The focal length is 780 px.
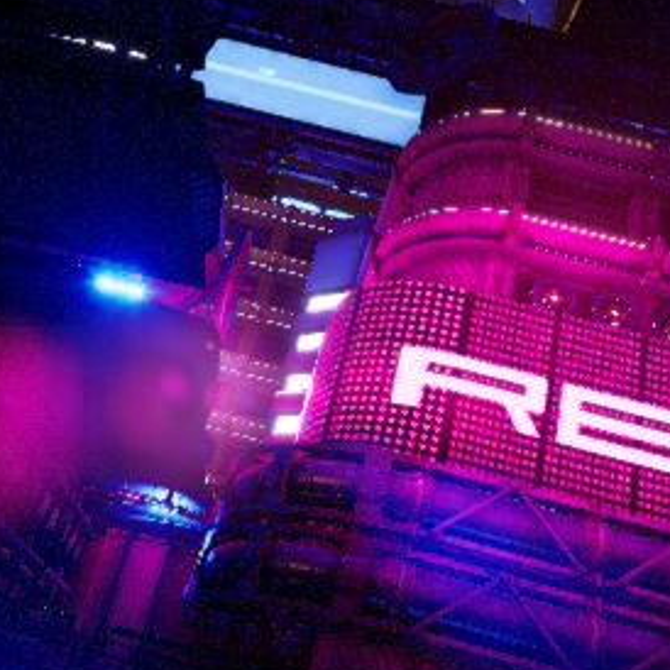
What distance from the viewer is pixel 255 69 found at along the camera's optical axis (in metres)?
39.3

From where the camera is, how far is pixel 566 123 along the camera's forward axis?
31310 mm

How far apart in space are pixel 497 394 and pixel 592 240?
7.77 m

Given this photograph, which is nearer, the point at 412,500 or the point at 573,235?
the point at 412,500

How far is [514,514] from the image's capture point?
2163cm

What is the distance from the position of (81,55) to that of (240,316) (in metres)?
50.4

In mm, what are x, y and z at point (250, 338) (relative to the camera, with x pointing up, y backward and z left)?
(-417, -58365, 6522)

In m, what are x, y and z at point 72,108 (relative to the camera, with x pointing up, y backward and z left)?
(2.58, -8.97, 3.06)

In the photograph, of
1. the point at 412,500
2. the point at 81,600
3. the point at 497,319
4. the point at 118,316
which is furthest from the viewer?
the point at 81,600

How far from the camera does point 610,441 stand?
24.6m

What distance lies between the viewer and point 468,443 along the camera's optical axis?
2378 centimetres

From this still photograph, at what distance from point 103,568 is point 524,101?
25508 mm

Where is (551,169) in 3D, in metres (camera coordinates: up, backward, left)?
(6.22, -31.67, -8.15)

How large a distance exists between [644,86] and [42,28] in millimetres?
39027

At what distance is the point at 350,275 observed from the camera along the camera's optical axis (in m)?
43.9

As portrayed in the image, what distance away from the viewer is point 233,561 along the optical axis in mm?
21660

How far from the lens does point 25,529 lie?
71.5 ft

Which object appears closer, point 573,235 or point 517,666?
point 517,666

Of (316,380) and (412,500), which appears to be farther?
(316,380)

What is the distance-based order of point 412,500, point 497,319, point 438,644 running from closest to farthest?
point 438,644
point 412,500
point 497,319

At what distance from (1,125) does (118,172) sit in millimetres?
1505

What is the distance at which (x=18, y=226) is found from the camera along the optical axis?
11.4 metres

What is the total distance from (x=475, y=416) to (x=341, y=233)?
2501 cm
